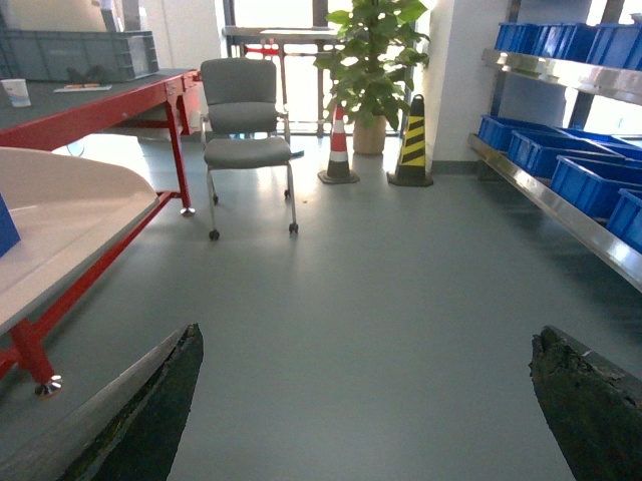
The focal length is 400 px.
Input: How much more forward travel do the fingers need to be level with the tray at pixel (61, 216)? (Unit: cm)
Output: Still 20.7 centimetres.
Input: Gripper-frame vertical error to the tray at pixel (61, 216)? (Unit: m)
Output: Move 0.066 metres down.
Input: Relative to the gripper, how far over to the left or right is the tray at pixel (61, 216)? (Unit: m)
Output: Just about 0.222 metres left.
